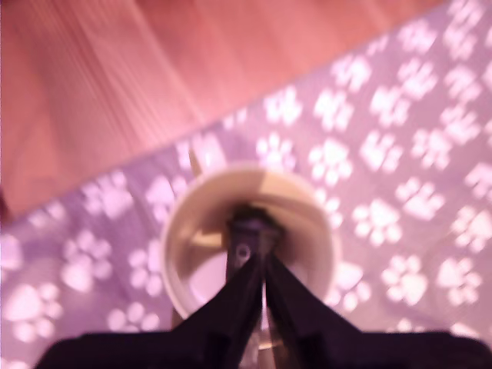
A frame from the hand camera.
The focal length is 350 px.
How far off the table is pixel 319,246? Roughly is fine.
6 cm
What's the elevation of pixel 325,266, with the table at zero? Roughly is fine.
7 cm
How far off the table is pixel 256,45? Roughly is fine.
0 cm
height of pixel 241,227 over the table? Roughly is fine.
4 cm
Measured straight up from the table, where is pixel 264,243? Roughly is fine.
3 cm
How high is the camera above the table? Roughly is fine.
23 cm
